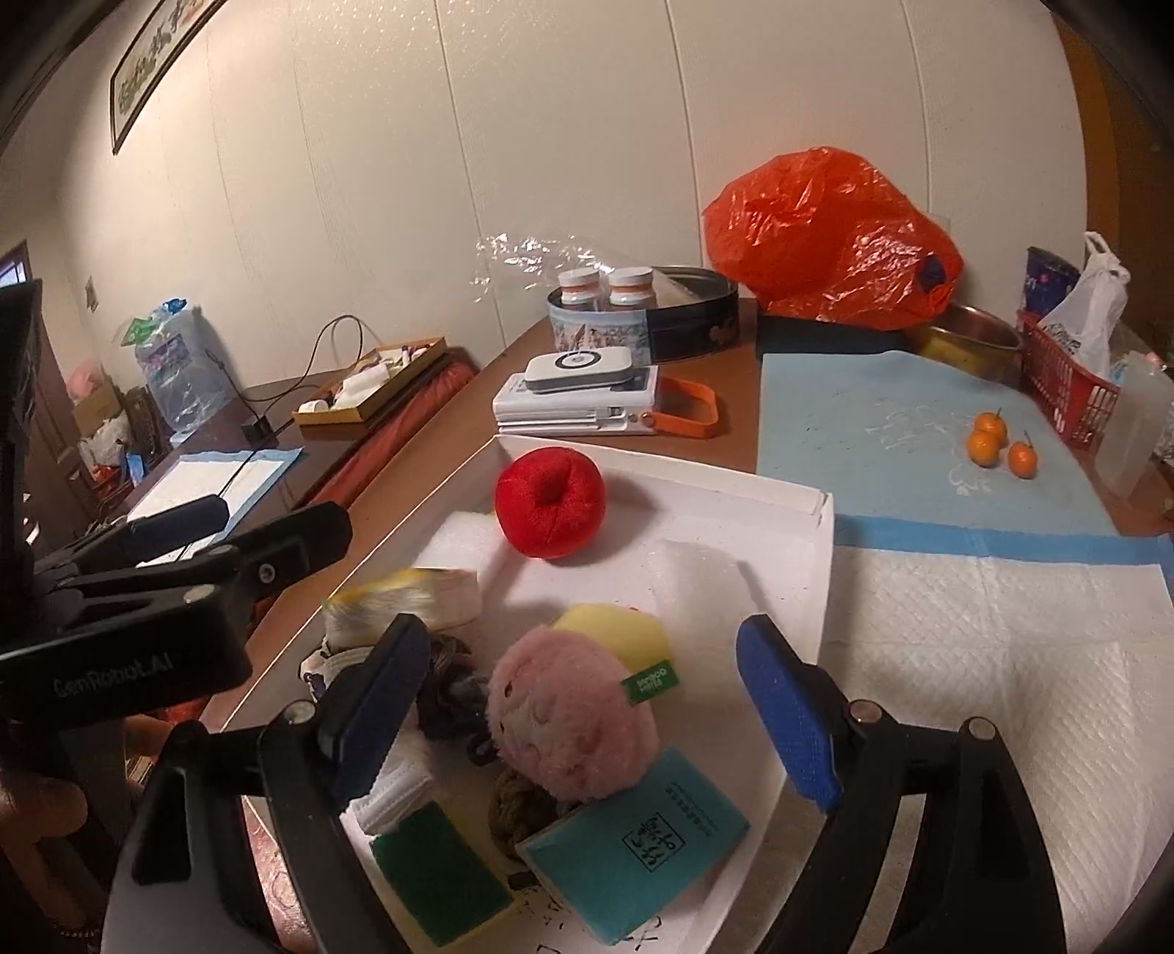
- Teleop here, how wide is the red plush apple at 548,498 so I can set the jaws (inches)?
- 2.6 in
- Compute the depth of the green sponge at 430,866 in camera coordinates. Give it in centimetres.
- 12.7 cm
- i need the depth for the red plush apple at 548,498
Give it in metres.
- 0.266 m
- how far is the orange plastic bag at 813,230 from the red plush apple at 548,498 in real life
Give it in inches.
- 15.9 in
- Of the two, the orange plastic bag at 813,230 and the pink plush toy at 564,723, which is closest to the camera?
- The pink plush toy
